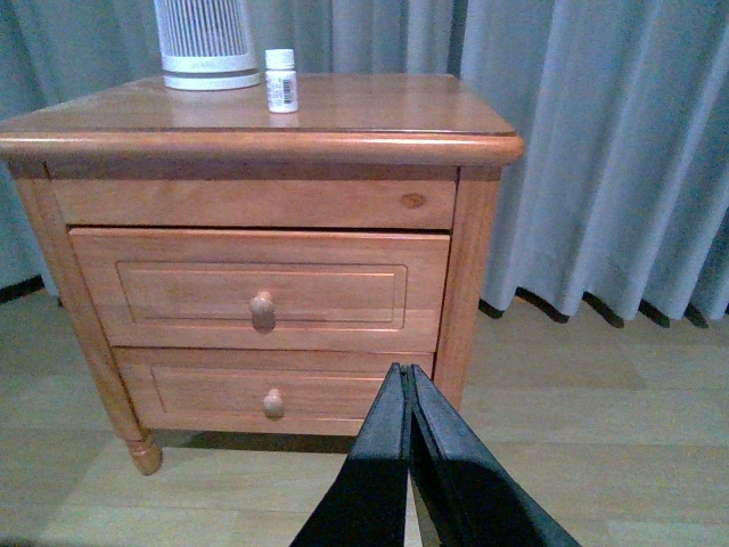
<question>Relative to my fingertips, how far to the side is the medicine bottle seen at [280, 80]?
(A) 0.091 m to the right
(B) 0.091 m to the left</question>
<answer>(B)</answer>
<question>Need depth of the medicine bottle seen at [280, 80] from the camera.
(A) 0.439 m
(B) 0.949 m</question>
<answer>(A)</answer>
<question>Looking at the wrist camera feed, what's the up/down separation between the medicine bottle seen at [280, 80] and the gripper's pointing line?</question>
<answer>0.017 m up</answer>
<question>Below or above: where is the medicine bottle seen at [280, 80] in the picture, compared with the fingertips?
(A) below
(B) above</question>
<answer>(B)</answer>
